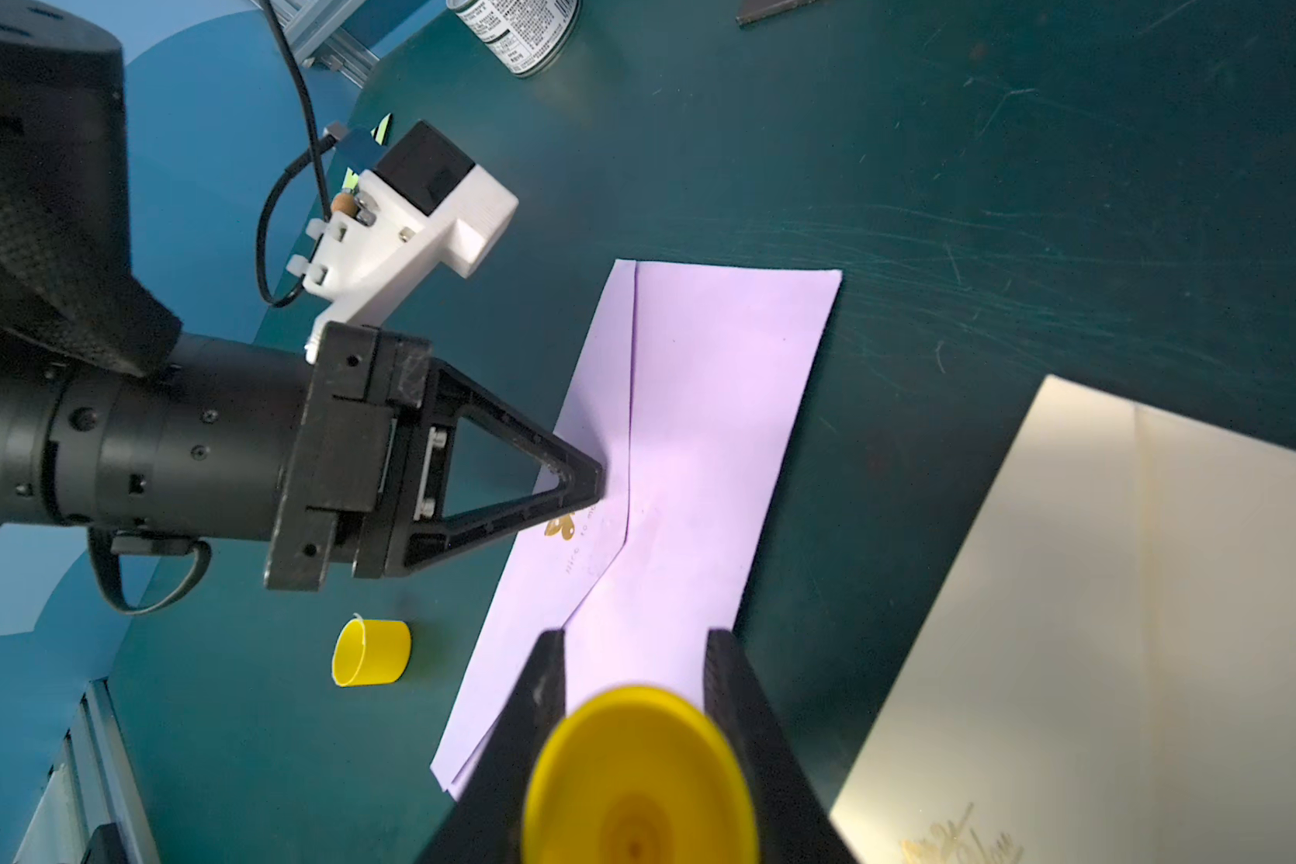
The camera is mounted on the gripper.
### Which half of the frame is the worse place to drop a tool that must not touch the cap at column 371, row 653, right or left?
Left

### If the picture loses rows of pixels from its bottom, does the cap at column 371, row 653 outlast the purple envelope?
No

### Which of the cap at column 371, row 653 or the purple envelope would a right-to-left scan of the image pass over second?
The cap

### Rotate this image 180 degrees: would the purple envelope then appear higher than the cap at column 371, row 653?
No

